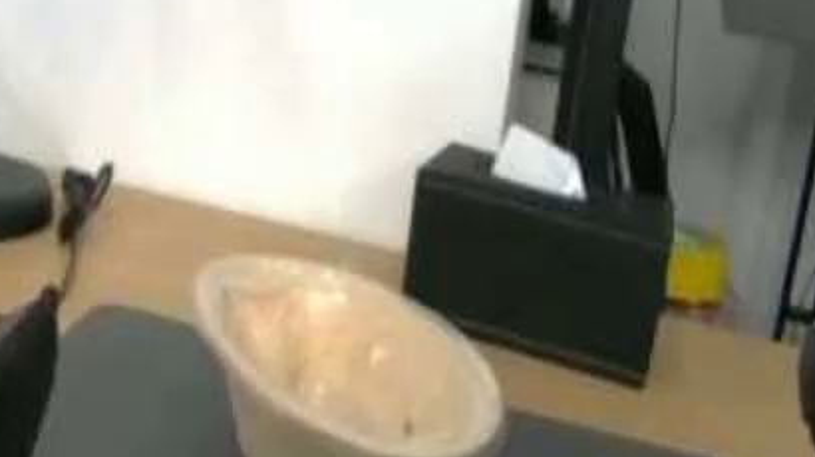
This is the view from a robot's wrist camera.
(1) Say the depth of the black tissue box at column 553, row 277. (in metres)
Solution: The depth of the black tissue box at column 553, row 277 is 0.739 metres.
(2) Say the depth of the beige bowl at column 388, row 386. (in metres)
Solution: The depth of the beige bowl at column 388, row 386 is 0.560 metres.
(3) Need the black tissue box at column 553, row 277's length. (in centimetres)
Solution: Physically, the black tissue box at column 553, row 277 is about 19.6 centimetres in length.
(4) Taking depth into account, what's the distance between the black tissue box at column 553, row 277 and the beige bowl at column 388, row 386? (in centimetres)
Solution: A string stretched from the black tissue box at column 553, row 277 to the beige bowl at column 388, row 386 would measure 23.0 centimetres.
